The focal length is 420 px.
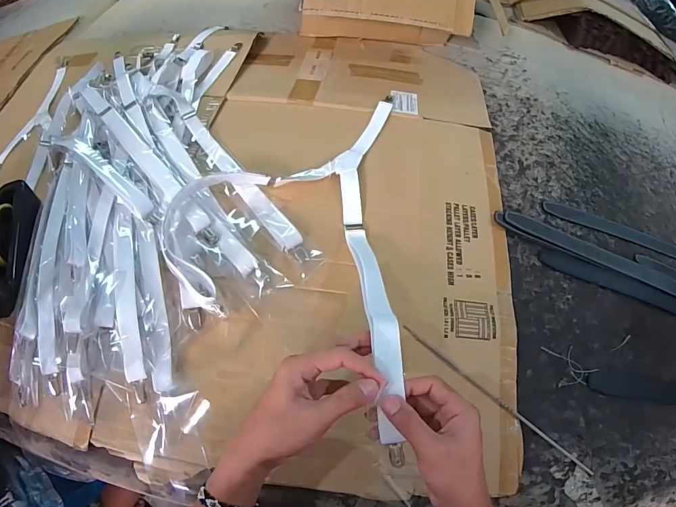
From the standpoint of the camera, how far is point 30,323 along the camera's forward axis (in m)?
0.424

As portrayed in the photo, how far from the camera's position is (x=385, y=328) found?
0.405m

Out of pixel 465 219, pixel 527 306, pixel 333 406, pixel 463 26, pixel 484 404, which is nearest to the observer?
pixel 333 406

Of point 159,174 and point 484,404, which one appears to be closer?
point 484,404

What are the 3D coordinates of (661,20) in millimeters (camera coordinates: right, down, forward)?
(1437, -1151, 1268)

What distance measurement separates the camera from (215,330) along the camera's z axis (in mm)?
486

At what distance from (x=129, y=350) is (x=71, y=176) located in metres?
0.301

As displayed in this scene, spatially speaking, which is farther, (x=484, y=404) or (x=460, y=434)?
(x=484, y=404)

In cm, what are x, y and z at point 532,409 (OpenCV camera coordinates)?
(24.4, 19.7, 46.1)

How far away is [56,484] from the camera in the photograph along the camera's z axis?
44.2 cm

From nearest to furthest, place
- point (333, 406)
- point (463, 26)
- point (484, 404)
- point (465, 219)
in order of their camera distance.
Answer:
1. point (333, 406)
2. point (484, 404)
3. point (465, 219)
4. point (463, 26)

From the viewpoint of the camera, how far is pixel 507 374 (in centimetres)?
47.9

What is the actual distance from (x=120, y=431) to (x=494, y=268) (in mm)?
536

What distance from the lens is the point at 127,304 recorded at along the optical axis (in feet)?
1.519

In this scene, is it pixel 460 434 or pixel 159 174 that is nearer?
pixel 460 434

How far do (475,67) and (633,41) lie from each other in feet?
2.176

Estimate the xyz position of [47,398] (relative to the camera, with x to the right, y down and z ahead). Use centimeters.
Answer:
(-37.1, 16.7, 40.6)

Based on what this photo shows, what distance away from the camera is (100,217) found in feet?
1.722

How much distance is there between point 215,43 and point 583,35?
1.039 meters

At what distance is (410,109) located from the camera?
0.735 m

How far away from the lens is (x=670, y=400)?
46.8 centimetres

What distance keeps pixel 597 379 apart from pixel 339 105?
62.3 cm

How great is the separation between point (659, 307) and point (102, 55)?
4.250 ft
